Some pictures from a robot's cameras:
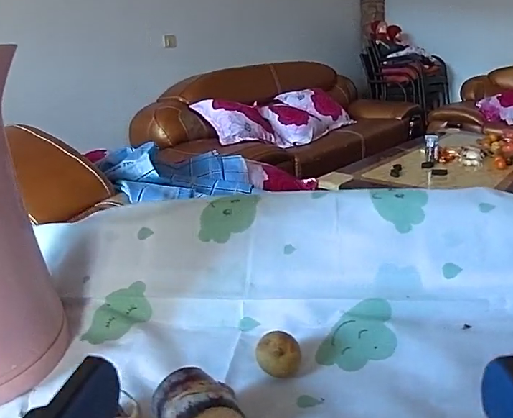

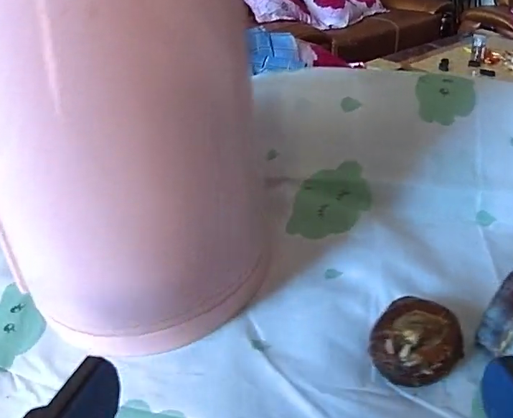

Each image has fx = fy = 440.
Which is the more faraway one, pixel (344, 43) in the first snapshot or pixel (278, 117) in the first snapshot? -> Pixel (344, 43) in the first snapshot.
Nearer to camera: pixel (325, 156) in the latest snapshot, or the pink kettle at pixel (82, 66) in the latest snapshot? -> The pink kettle at pixel (82, 66) in the latest snapshot.
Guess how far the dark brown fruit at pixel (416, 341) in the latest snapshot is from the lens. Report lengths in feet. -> 0.5 feet.
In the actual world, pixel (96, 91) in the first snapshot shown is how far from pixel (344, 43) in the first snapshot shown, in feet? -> 8.7 feet.
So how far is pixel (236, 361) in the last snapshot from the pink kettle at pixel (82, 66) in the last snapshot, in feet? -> 0.4 feet.
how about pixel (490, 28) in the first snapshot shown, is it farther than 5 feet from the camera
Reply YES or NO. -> YES.
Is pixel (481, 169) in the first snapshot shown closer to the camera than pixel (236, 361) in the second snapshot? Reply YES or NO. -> NO.
